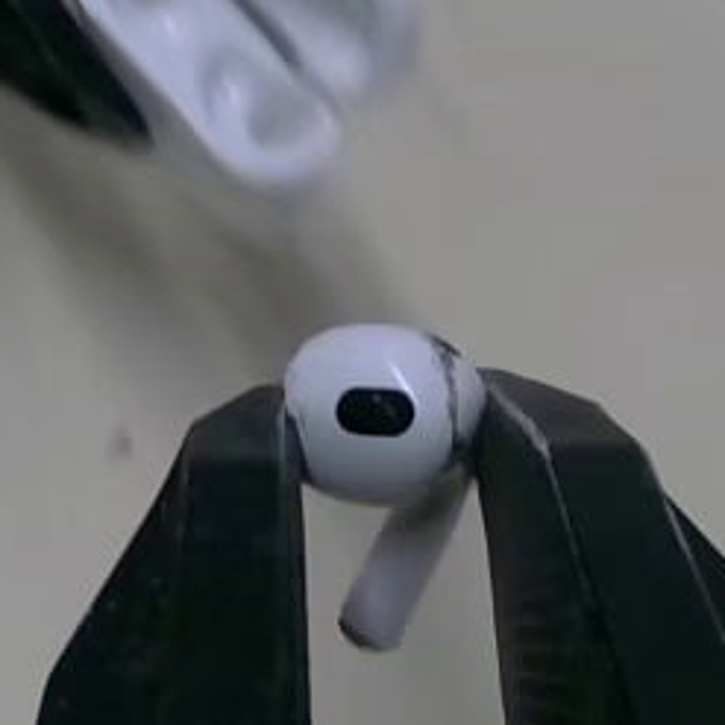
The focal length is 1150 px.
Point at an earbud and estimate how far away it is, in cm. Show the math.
Pixel: (383, 397)
Opposite edges: (368, 327), (430, 578)
Apparent size = √((430 − 368)² + (578 − 327)²) = 259 px
Real size ≈ 2.4 cm
Depth = focal length × real size / apparent size = 1150 × 2.4 / 259 = 10.7 cm
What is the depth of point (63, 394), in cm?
27.0
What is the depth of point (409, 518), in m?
0.103
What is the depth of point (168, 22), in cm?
18.8
